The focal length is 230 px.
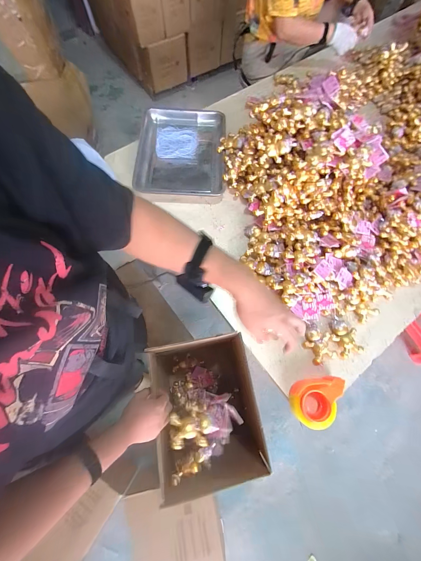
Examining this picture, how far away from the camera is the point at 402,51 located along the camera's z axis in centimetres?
102.3

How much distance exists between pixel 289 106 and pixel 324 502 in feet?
5.613

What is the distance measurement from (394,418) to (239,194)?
1.503 metres

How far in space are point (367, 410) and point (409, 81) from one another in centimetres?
163.6

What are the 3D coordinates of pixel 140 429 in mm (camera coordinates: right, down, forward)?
(-150, 319, 484)

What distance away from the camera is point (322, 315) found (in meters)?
0.738

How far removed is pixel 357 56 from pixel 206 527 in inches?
92.39

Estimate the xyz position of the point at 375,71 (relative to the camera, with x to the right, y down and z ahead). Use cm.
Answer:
(78.0, -99.0, 106.8)

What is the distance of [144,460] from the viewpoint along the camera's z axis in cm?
96.5

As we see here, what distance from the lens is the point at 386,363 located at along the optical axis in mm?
1298

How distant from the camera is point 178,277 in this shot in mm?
422

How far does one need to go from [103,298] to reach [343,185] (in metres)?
0.829

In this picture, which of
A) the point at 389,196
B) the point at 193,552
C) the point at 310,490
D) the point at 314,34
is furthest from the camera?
the point at 310,490

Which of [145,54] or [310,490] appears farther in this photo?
[145,54]

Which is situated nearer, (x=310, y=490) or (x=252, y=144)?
(x=252, y=144)

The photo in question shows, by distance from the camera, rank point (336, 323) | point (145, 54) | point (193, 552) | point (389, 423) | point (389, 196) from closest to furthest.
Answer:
point (336, 323), point (389, 196), point (193, 552), point (389, 423), point (145, 54)

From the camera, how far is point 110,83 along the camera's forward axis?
6.207ft

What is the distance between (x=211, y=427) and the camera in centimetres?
54.4

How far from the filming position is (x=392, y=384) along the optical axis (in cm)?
129.8

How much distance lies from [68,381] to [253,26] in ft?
5.247

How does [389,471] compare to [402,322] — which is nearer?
[402,322]

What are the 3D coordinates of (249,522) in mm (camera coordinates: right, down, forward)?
(201, 1238, 1154)

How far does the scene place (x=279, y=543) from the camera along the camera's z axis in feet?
3.621
